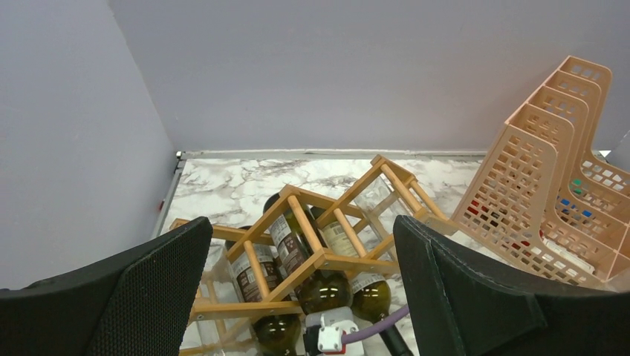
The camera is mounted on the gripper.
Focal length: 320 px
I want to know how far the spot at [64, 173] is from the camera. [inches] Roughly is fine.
19 in.
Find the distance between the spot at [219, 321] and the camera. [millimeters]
449 mm.
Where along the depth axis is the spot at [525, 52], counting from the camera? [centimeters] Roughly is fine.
67 cm.
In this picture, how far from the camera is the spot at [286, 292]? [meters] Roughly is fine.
0.41 m.
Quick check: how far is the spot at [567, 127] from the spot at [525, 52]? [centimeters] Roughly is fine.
24 cm.
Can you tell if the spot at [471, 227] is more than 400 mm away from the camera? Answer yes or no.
Yes.
